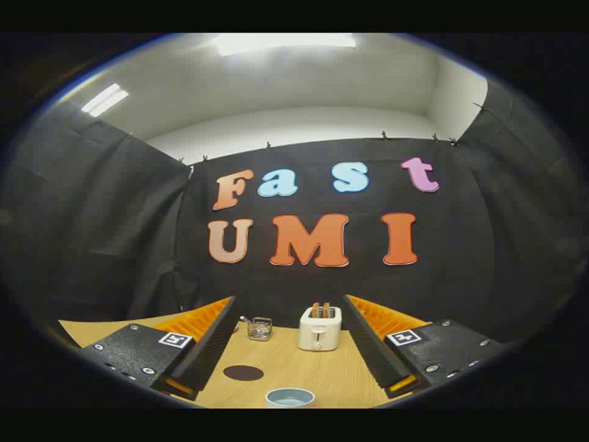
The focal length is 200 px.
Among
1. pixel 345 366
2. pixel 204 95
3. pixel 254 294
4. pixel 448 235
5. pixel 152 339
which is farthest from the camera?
pixel 204 95

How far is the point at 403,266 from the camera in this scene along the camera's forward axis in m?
0.794

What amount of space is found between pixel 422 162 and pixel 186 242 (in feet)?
5.468

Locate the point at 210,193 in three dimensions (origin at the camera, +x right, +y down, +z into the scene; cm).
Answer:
(-62.8, -24.8, 141.4)

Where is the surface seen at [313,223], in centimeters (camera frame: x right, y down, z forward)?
(9.6, 1.2, 102.4)

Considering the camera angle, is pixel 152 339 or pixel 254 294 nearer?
pixel 152 339

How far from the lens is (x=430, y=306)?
0.680 metres

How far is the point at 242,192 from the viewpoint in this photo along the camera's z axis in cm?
128.5

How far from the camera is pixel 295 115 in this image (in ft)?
6.052

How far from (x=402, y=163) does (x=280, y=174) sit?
2.375 ft

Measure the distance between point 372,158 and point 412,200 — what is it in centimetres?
34.6

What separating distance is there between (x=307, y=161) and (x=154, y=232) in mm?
1204

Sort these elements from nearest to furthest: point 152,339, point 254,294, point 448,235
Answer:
1. point 152,339
2. point 448,235
3. point 254,294

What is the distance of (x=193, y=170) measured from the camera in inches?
62.73

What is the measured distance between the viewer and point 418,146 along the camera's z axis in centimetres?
92.1

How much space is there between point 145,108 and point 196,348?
9.496ft

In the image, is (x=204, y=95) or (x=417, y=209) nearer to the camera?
(x=417, y=209)

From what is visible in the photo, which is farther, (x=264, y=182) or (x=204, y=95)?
(x=204, y=95)

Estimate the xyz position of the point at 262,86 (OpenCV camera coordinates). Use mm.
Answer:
(-306, -1655, 1658)

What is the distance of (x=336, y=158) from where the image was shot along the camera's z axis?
109.7cm

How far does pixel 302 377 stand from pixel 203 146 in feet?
8.004

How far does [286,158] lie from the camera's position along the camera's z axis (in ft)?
4.065

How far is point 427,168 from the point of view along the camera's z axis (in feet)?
2.871
